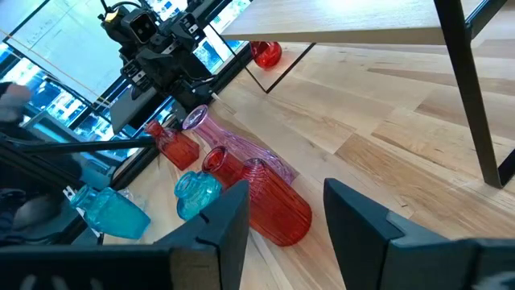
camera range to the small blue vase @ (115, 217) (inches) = 17.9
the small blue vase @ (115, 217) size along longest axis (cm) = 13.4
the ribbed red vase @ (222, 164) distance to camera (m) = 0.239
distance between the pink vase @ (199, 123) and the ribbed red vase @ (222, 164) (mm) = 55
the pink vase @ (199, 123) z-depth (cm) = 26.6
